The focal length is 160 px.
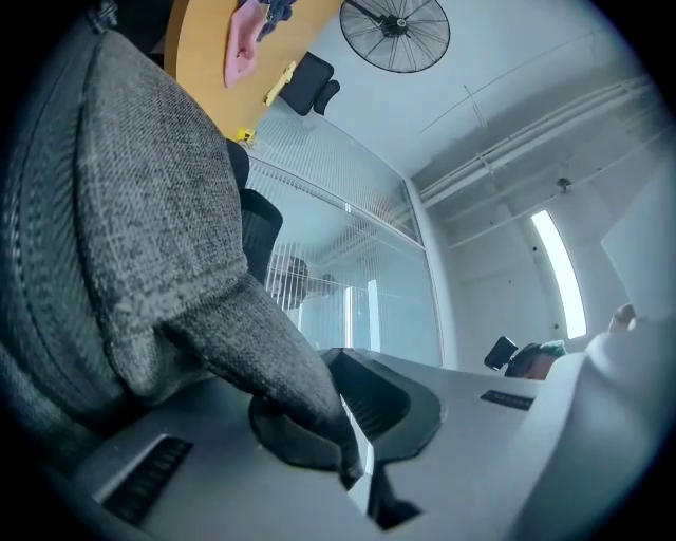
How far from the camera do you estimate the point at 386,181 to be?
1.468m

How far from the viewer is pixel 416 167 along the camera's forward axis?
1.861 metres

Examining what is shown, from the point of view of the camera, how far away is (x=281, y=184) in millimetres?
738

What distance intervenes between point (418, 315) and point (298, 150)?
1.379m

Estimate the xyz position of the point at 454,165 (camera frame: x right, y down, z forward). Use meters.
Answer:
(1.698, -1.539, 1.799)

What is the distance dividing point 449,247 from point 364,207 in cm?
178.6

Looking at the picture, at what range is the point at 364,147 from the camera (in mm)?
1489

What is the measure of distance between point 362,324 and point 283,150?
1.051 meters

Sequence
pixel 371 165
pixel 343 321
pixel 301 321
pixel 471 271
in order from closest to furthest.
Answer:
pixel 301 321
pixel 343 321
pixel 371 165
pixel 471 271

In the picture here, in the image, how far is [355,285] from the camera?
800 mm

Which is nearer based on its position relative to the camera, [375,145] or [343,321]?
[343,321]

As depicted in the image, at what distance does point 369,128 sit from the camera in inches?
53.53

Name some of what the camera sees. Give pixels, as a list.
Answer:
- grey bag [138, 212]

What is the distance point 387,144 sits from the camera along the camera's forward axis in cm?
154.0

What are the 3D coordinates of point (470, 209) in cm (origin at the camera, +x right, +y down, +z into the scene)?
(185.3, -84.6, 180.5)

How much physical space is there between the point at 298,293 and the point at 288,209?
40.2 cm

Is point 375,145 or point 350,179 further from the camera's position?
point 375,145

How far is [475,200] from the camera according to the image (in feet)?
5.765
